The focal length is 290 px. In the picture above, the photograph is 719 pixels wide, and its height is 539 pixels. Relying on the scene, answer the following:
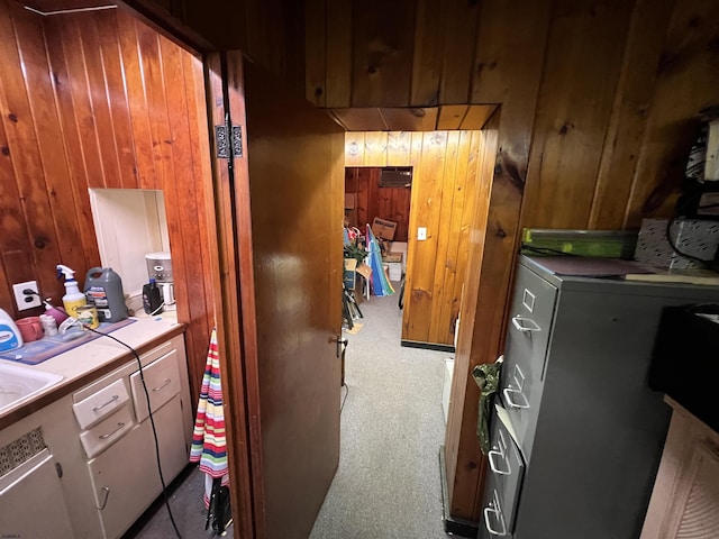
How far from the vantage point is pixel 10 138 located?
134cm

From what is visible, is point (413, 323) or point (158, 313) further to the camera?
point (413, 323)

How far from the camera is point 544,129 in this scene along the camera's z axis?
1058mm

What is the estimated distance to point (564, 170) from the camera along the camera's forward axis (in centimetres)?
108

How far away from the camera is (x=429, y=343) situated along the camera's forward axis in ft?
10.9

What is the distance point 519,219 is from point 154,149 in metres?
1.72

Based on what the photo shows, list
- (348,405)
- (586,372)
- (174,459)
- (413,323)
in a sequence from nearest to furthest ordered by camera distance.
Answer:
(586,372), (174,459), (348,405), (413,323)

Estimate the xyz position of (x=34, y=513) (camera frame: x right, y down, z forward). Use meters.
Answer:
(-1.11, 0.83, 1.00)

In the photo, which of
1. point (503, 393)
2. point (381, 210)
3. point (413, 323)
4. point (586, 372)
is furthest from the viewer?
point (381, 210)

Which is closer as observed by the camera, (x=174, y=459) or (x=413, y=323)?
(x=174, y=459)

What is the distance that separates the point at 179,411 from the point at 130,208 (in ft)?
4.08

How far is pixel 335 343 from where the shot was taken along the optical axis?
163 centimetres

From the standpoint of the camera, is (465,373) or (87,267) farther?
(87,267)

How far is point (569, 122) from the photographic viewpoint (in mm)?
1041

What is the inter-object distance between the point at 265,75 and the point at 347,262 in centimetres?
293

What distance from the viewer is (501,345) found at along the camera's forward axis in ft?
4.23

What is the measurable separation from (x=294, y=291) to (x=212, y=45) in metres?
0.73

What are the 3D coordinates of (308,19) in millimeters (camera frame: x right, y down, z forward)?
(-196, -956, 1123)

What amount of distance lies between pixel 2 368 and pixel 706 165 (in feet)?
8.37

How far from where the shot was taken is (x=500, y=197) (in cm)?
114

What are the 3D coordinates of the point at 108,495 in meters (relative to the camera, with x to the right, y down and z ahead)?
(-1.08, 0.97, 1.26)

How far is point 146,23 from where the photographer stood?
59 centimetres

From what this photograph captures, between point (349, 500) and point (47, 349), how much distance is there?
166 cm
